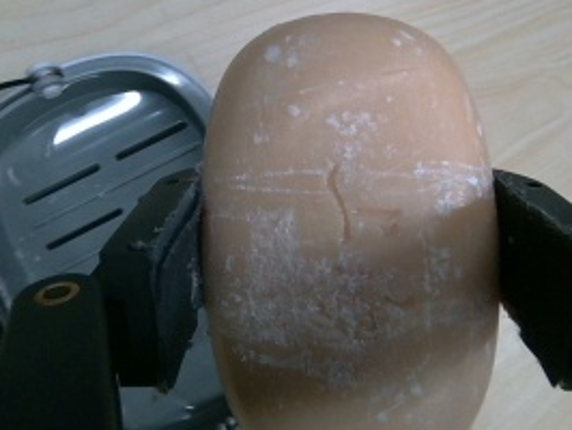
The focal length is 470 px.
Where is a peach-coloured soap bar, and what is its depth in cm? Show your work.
Position in the image: (351, 295)
Edge pixels: (206, 224), (496, 219)
Size in the image = sqrt((496 - 206)^2 + (224 - 219)^2) = 290 px
Physical size: about 4.8 cm
Depth = focal length * physical size / size in the image = 470 * 4.8 / 290 = 7.8 cm
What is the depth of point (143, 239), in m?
0.07
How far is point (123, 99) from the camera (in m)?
0.19
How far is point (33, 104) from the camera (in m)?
0.18
